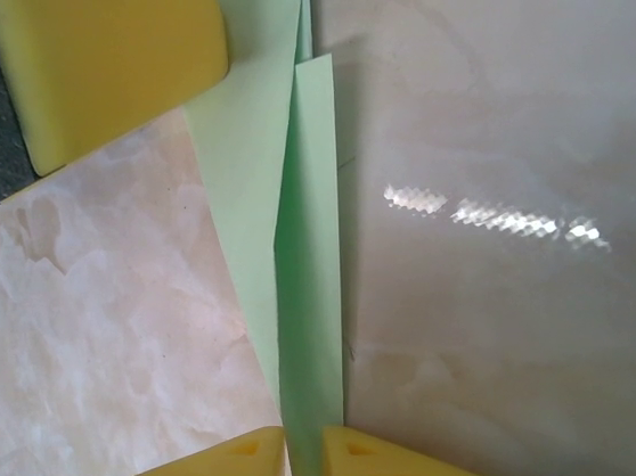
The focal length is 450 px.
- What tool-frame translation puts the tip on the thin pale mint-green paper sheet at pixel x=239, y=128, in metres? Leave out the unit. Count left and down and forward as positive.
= (+0.014, -0.060, +0.031)
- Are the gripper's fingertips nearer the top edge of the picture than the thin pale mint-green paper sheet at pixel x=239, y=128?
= no
